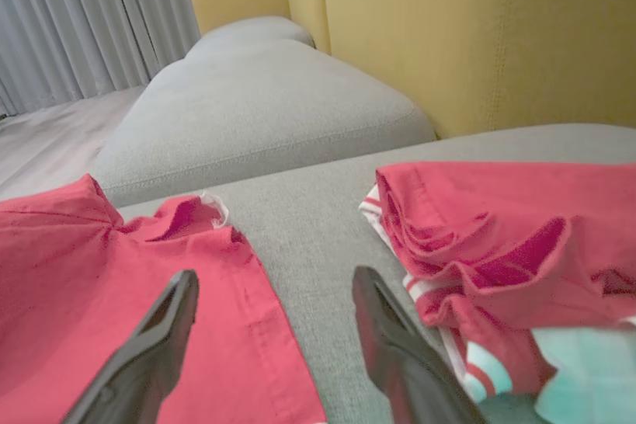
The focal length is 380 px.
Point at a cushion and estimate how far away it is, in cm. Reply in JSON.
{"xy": [260, 109], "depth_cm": 60.2}
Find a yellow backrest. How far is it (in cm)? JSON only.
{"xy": [523, 31], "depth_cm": 42.6}
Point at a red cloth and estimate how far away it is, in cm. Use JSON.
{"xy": [550, 245], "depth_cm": 12.4}
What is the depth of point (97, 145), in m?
2.02
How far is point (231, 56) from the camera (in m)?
1.10
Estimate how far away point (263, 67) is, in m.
0.86
